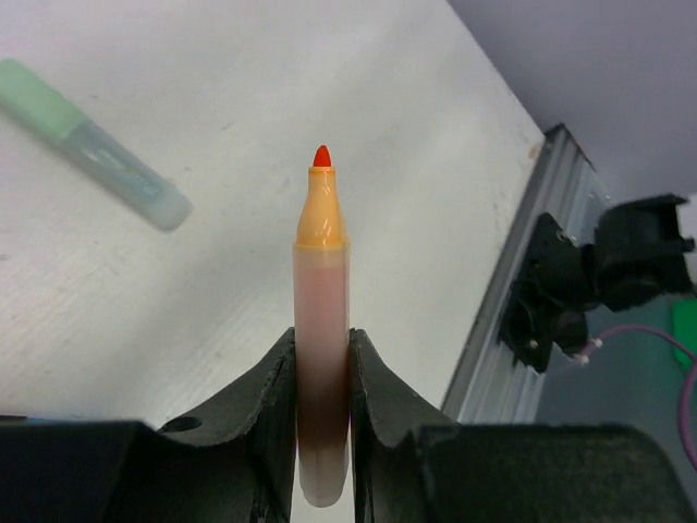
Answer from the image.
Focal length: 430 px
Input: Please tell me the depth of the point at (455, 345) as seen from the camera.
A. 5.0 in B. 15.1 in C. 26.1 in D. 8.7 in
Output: B
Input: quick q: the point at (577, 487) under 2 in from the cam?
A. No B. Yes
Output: B
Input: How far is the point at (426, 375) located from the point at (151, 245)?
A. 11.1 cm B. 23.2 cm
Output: B
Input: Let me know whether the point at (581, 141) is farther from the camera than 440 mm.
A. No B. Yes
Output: B
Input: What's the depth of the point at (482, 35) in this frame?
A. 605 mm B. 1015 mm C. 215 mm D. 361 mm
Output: A
